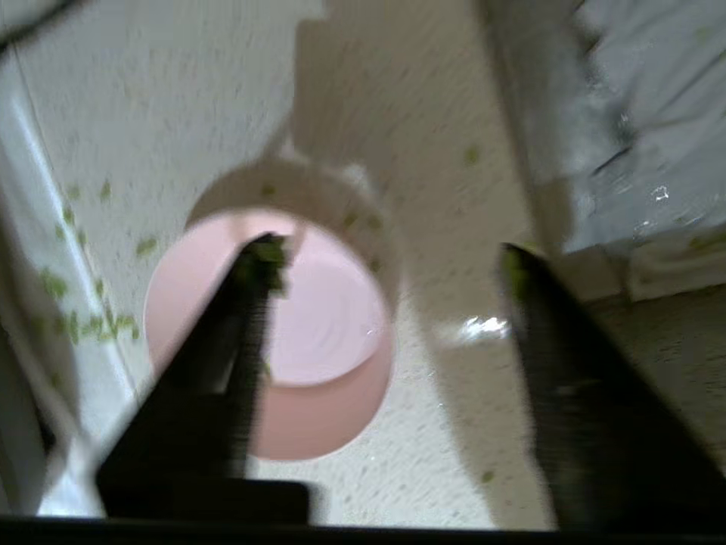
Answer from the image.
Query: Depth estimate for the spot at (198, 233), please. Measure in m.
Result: ~0.27 m
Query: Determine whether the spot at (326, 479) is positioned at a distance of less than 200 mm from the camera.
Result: no
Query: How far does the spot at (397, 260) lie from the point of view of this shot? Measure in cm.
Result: ~26 cm
